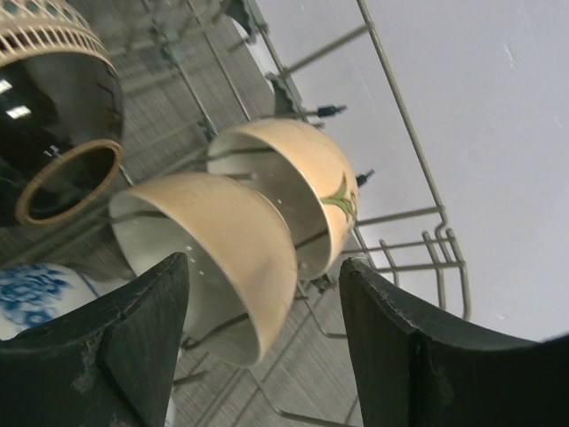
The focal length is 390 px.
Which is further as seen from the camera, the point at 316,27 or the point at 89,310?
the point at 316,27

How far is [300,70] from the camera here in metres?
0.430

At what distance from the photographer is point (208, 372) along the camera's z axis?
296 millimetres

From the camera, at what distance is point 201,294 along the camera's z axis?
0.213m

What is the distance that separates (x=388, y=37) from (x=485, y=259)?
0.907ft

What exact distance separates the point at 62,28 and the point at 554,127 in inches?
15.37

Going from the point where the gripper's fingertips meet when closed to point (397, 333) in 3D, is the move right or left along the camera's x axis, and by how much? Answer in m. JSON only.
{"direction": "right", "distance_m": 0.033}

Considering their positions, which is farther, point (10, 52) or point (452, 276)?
point (452, 276)

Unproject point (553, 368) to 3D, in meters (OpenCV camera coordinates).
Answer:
(0.030, 0.017, 0.043)

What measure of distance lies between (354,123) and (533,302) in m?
0.302

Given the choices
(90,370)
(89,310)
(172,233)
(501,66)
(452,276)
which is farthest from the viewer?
(452,276)

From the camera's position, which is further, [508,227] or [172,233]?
[508,227]

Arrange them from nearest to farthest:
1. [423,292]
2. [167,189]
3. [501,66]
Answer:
[167,189]
[501,66]
[423,292]

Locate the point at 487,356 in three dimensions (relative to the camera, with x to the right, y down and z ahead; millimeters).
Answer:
(26, 18, 50)

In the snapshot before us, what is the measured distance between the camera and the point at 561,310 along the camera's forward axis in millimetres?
455

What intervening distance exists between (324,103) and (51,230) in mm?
312

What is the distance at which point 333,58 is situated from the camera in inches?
16.05

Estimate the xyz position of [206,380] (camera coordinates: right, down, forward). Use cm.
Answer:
(-6.1, 13.2, 29.9)

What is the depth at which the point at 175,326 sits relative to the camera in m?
0.127

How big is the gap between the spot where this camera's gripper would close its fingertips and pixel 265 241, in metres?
0.038

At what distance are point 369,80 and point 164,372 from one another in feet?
1.206

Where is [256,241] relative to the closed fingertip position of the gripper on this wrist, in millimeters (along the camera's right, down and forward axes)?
(-5, -7, 33)

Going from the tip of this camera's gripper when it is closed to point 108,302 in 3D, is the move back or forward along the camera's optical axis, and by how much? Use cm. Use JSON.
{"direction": "back", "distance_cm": 5.6}

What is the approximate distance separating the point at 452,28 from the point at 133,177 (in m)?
0.301

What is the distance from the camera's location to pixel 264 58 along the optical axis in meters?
0.427

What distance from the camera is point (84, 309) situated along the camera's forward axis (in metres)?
0.089

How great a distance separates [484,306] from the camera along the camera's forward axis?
0.500 m
